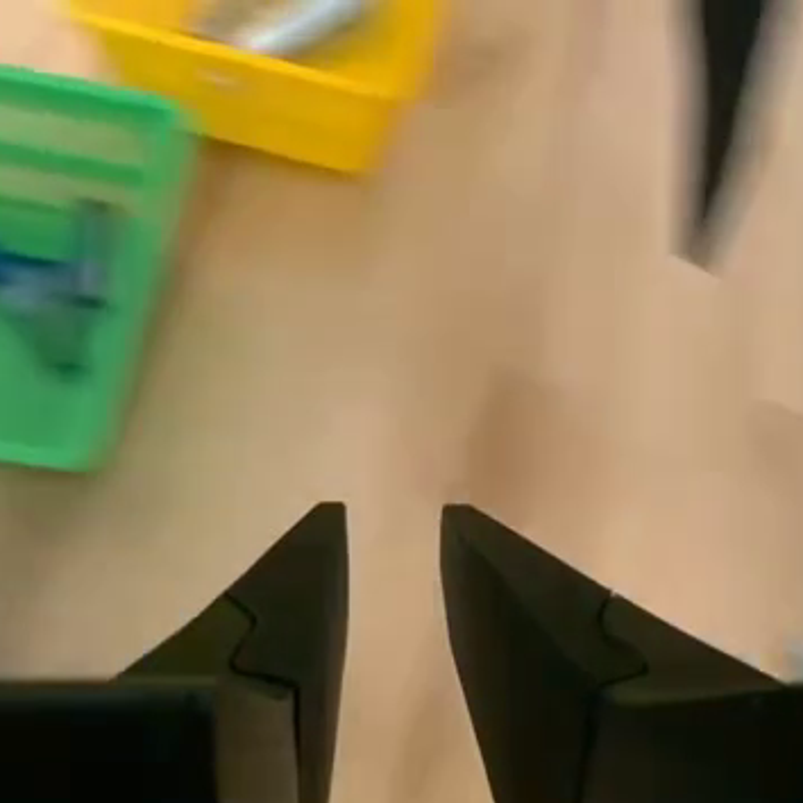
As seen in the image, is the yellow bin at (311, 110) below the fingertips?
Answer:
no
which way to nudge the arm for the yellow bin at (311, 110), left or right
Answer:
left
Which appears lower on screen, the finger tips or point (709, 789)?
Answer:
point (709, 789)
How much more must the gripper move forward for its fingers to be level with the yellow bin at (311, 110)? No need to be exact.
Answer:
approx. 16cm
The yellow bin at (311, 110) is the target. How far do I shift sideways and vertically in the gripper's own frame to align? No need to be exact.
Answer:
2cm to the left, 7cm up
